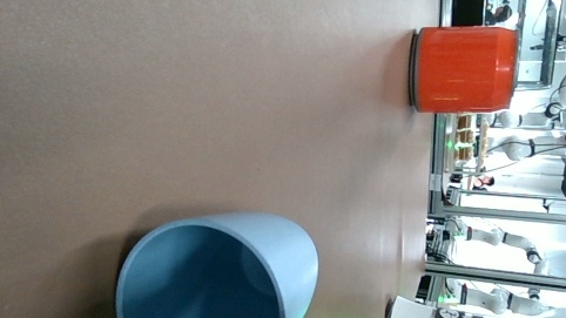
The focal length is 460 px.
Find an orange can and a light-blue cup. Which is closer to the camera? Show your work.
Orange can: pixel (463, 68), depth ≈ 91.2 cm
Light-blue cup: pixel (230, 277), depth ≈ 27.6 cm
Depths: 27.6 < 91.2
Answer: light-blue cup
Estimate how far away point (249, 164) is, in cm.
30.7
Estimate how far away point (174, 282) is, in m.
0.23
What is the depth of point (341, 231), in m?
0.54
